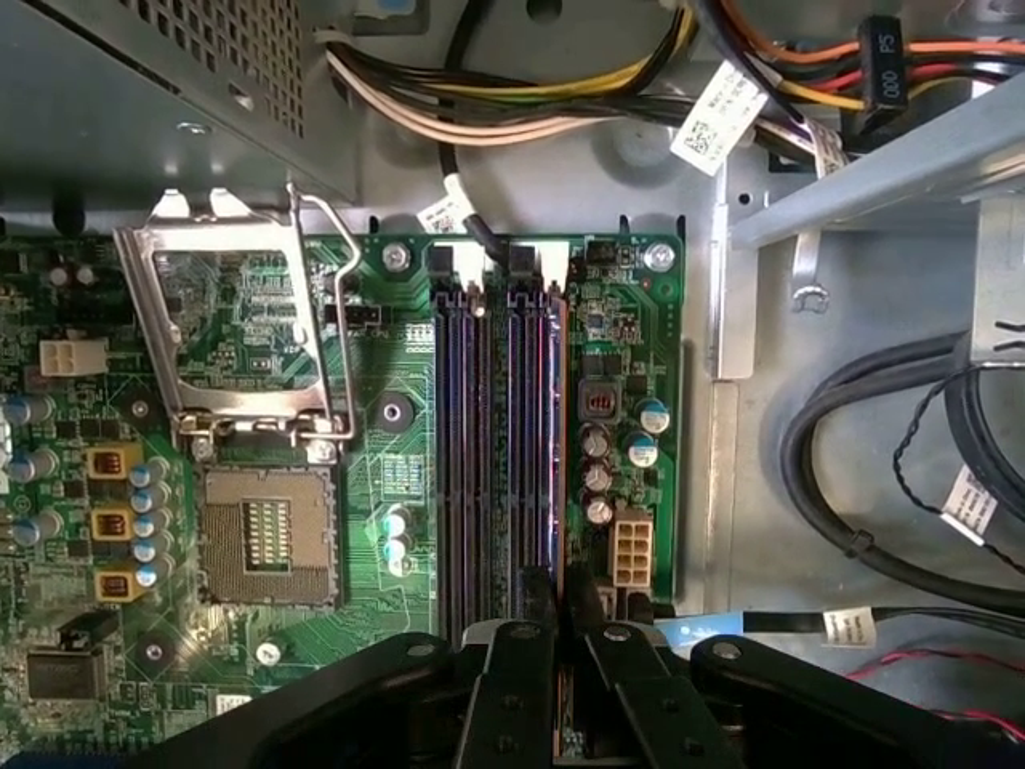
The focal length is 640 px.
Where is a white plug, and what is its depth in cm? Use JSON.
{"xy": [633, 553], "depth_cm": 17.0}
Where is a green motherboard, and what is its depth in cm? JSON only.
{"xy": [242, 369], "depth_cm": 18.1}
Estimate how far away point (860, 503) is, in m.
0.193
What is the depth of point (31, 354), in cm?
18.4
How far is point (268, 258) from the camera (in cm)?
17.7
